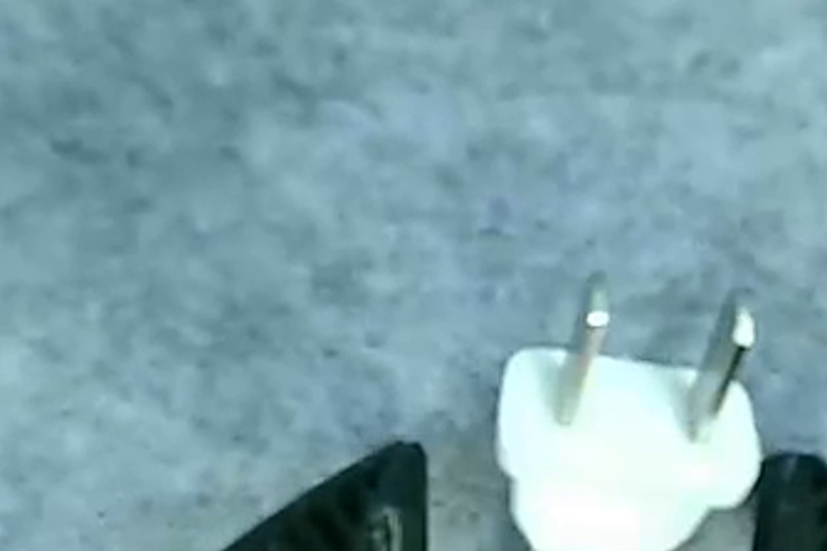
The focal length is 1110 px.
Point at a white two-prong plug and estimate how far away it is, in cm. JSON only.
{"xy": [628, 465], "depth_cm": 10.1}
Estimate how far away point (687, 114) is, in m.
0.087
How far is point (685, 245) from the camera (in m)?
0.095
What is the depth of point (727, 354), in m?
0.100
